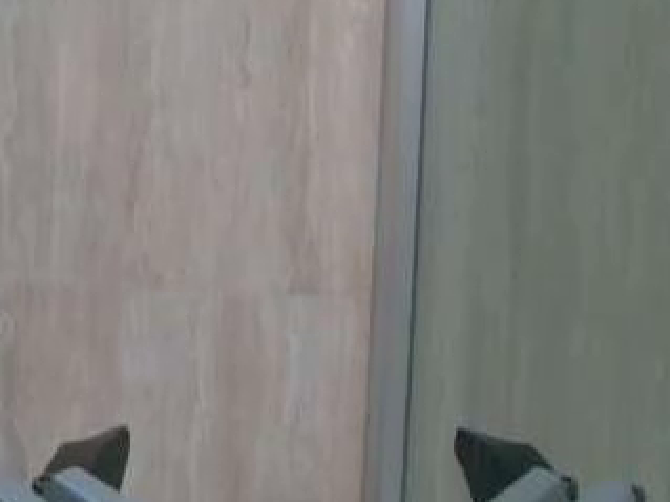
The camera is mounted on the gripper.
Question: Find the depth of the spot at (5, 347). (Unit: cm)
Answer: roughly 59.4 centimeters

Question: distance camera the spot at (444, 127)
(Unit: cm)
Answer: roughly 65.3 centimeters

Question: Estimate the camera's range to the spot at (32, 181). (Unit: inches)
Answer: roughly 23.3 inches

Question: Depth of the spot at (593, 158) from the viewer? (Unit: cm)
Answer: roughly 46.4 centimeters

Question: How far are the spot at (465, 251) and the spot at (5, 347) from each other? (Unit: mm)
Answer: roughly 419 millimeters

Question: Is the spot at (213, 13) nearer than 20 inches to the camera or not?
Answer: no

